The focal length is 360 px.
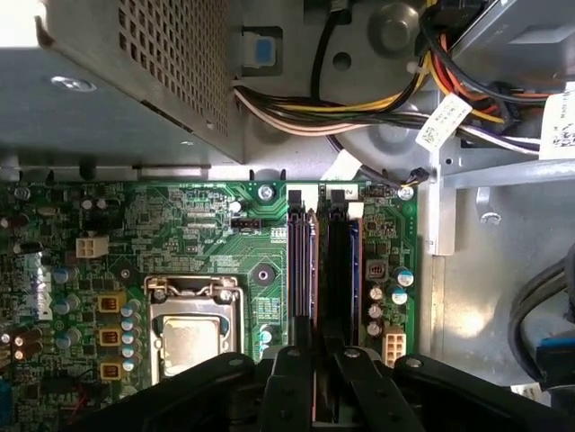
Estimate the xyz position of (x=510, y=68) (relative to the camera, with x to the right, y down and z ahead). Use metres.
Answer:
(0.097, -0.065, 0.153)

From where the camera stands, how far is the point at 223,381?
0.096m

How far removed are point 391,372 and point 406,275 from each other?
0.077 metres

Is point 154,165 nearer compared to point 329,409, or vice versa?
point 329,409

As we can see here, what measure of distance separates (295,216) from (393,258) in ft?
0.195

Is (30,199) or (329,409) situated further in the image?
(30,199)

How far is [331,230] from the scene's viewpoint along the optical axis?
6.62 inches

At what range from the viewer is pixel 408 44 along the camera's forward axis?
0.189m

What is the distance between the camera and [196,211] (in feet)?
0.616

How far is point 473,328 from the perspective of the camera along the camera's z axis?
0.203 m

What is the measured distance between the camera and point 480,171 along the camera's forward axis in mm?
143

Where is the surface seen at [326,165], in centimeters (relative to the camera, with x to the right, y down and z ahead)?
(2.1, -2.9, 19.1)

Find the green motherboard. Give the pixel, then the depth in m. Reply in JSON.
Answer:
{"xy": [207, 234], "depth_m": 0.188}

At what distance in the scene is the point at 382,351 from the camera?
0.584 feet

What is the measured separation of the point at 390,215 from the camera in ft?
0.605

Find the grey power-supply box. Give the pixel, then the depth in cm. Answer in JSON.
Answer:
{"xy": [136, 73], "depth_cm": 6.7}

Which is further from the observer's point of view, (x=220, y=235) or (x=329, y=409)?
(x=220, y=235)

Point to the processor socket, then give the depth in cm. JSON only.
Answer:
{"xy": [190, 334], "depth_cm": 18.7}

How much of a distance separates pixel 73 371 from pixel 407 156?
0.719 feet

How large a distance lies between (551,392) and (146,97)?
213mm
